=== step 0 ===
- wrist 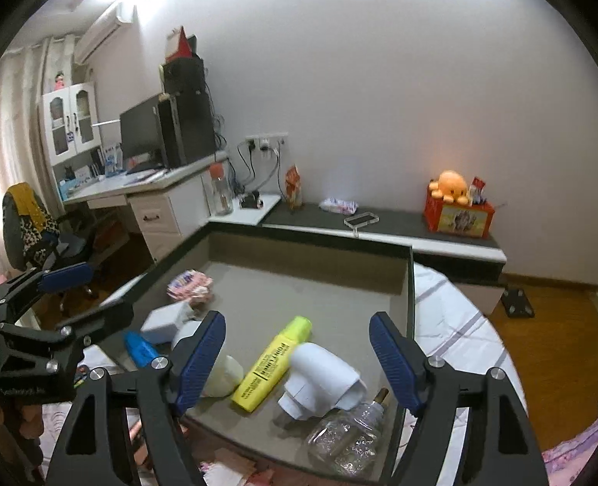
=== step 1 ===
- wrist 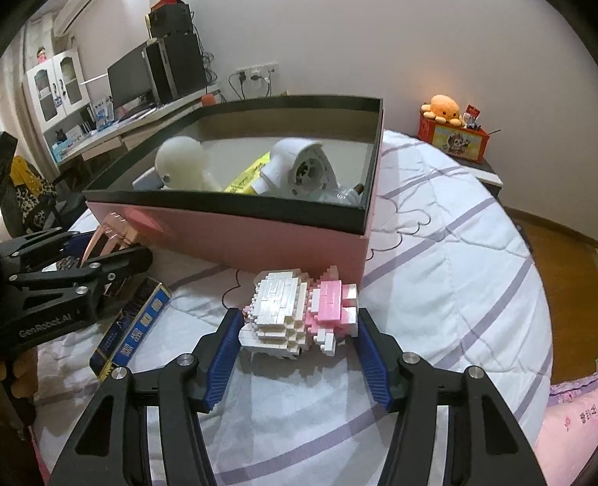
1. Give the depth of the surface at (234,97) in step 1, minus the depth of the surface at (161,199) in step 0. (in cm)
26.9
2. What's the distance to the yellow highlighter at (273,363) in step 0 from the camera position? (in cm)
17.8
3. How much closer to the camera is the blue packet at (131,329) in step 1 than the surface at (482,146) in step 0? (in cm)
74.2
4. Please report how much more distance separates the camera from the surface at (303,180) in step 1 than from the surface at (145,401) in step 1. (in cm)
9.5
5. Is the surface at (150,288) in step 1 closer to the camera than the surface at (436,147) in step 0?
Yes.
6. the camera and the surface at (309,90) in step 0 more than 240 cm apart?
No.
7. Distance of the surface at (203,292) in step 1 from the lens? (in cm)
13.8
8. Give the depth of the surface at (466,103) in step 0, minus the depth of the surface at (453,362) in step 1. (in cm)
68.6
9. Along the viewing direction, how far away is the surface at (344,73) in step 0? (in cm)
89.4
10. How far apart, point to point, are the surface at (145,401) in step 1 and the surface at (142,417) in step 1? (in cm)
0.7
